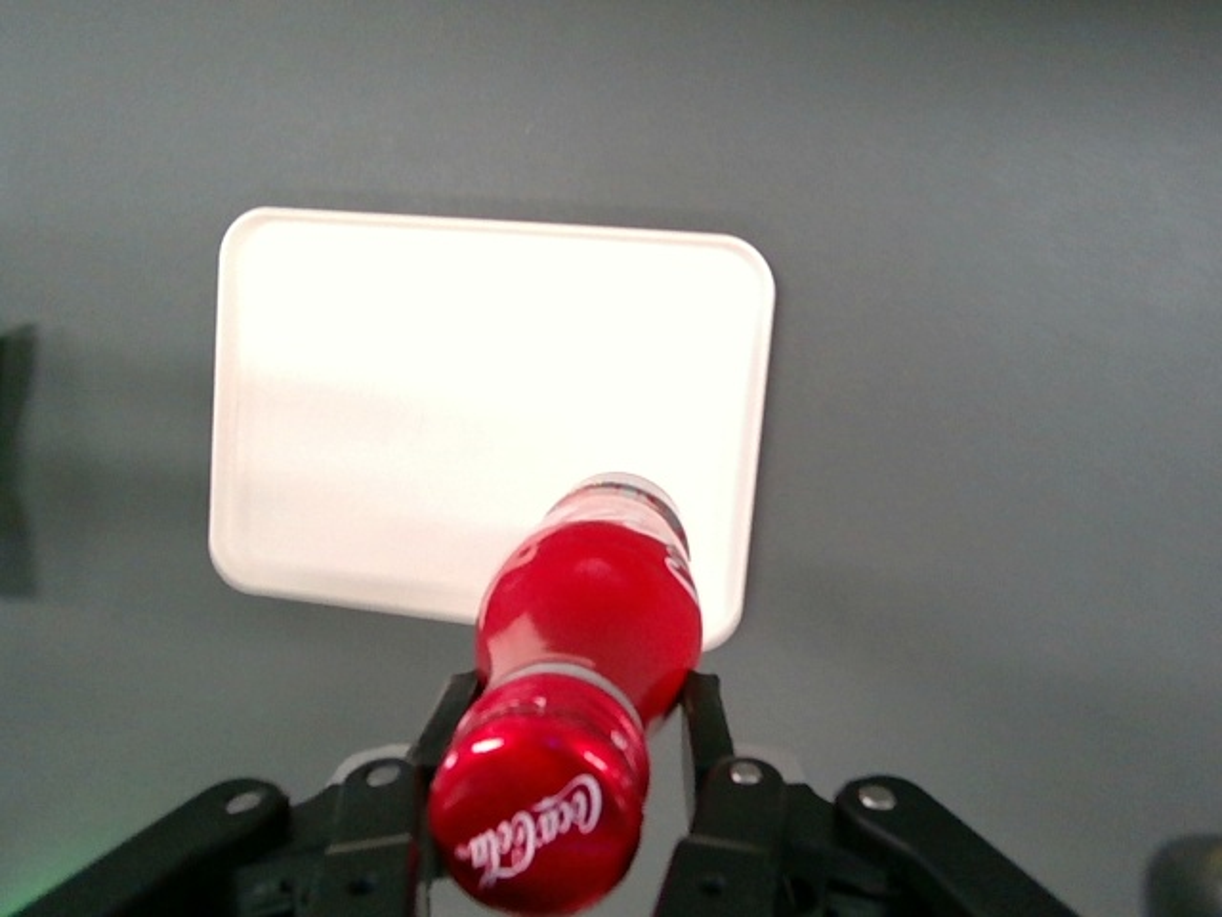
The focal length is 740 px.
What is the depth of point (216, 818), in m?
0.097
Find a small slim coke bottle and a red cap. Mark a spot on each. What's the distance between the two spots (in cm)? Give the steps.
Small slim coke bottle: pixel (587, 631), depth ≈ 13.9 cm
Red cap: pixel (537, 801), depth ≈ 9.8 cm
Offset across the image ≈ 1.4 cm
Depth offset = 13.9 - 9.8 = 4.1 cm
Total distance = √(offset across the image² + depth offset²) = √(1.4² + 4.1²) = 4.3 cm
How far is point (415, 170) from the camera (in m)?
0.493
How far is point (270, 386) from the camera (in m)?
0.516
